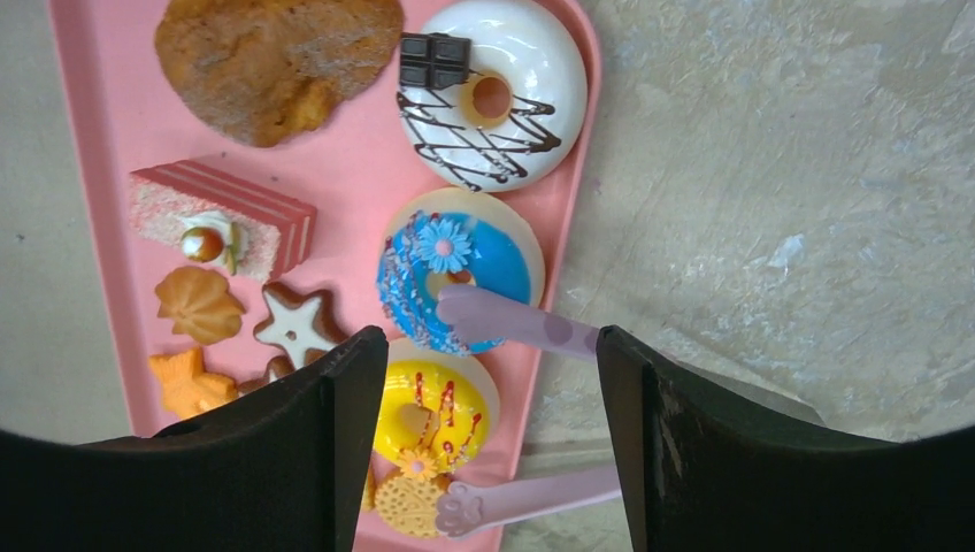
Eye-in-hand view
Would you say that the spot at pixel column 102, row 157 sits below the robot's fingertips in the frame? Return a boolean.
False.
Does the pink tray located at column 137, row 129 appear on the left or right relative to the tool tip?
Left, I think.
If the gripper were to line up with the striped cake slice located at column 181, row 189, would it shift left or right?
I'd say left.
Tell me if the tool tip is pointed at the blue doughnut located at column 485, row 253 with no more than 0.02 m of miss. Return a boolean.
true
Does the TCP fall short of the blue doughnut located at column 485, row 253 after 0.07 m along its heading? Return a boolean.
false
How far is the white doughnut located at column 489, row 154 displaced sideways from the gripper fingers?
Something like 0.001 m left.
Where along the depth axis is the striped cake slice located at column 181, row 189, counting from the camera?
About 0.195 m from the camera.
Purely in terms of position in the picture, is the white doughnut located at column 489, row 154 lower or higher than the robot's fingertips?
In the picture, the white doughnut located at column 489, row 154 appears higher than the robot's fingertips.
